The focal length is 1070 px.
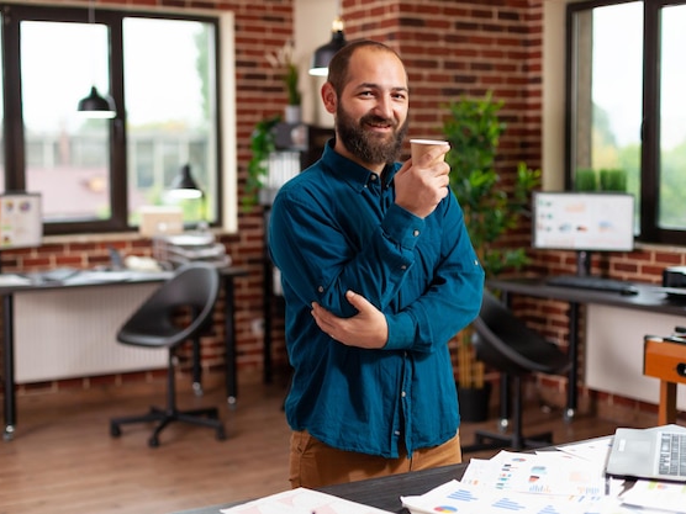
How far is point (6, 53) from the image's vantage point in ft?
20.6

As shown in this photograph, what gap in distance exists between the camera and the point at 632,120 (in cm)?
592

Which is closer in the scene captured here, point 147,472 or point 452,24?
point 147,472

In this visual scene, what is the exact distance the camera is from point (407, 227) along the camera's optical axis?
84.1 inches

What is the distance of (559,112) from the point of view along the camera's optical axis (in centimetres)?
631

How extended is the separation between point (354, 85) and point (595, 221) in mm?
3669

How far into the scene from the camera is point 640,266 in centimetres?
576

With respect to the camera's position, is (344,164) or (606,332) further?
(606,332)

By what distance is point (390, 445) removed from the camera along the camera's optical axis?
2.27 meters

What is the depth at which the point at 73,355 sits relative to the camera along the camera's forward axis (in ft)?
20.9

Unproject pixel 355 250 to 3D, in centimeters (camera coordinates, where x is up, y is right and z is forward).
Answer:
(1, 3, 229)

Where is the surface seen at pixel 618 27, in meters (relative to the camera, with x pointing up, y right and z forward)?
(1.28, 1.54, 5.97)

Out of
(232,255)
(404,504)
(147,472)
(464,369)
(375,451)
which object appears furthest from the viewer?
(232,255)

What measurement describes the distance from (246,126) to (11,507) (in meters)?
3.20

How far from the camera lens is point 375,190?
7.67 ft

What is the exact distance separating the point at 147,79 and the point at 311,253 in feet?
15.9

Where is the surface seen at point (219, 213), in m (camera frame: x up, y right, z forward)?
(0.29, -0.82, 7.09)

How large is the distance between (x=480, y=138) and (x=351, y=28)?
1.03 metres

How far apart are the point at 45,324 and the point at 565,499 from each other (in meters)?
4.89

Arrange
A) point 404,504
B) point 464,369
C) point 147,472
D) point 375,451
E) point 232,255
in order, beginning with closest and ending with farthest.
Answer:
point 404,504 → point 375,451 → point 147,472 → point 464,369 → point 232,255

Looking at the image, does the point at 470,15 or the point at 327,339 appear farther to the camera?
the point at 470,15

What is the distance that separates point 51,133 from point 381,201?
461 cm

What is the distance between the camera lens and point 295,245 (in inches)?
88.5
